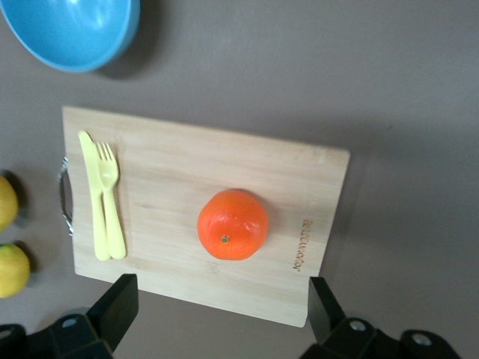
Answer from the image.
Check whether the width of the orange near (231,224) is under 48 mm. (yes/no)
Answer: No
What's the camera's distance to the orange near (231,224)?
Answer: I'd say 11 in.
